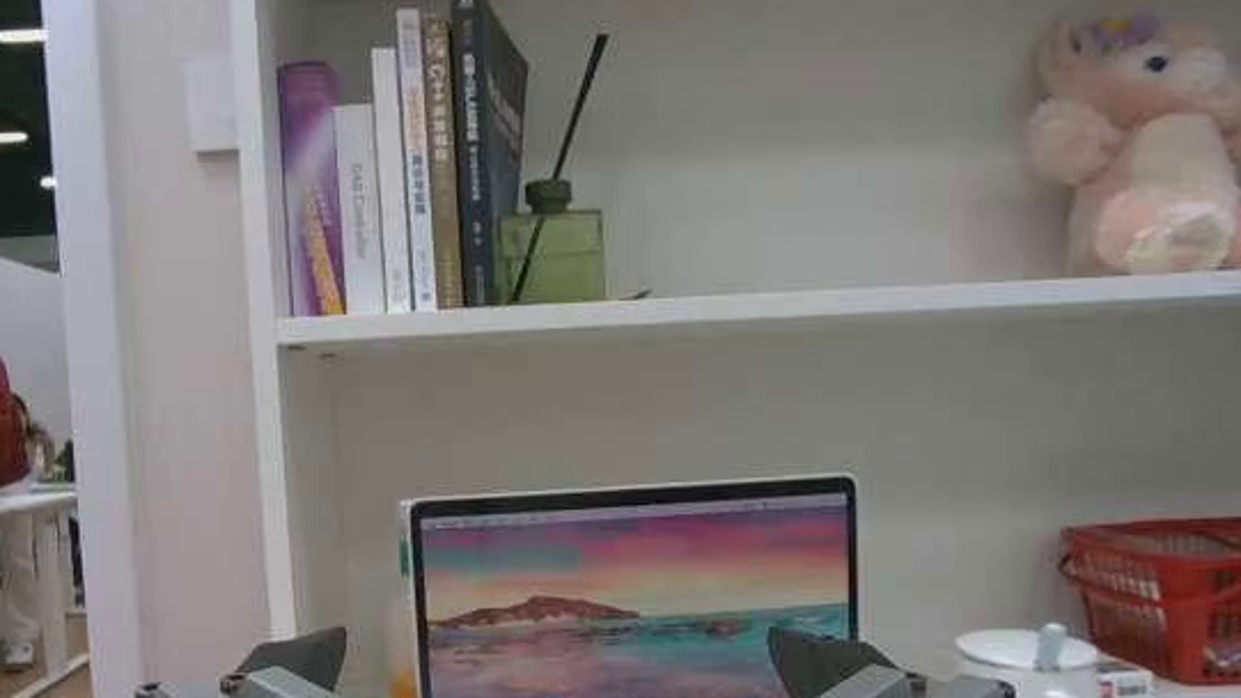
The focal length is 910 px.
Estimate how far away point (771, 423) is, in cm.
91.6
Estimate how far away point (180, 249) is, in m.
0.902
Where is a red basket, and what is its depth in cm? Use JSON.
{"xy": [1159, 584], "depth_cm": 77.3}
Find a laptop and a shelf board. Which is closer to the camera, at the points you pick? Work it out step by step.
Laptop: pixel (629, 602), depth ~ 60.6 cm
Shelf board: pixel (1118, 292), depth ~ 67.3 cm
Compare the depths: 60.6 < 67.3
Closer to the camera: laptop
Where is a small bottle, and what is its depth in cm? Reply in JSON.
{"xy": [567, 269], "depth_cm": 77.5}
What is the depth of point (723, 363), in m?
0.912
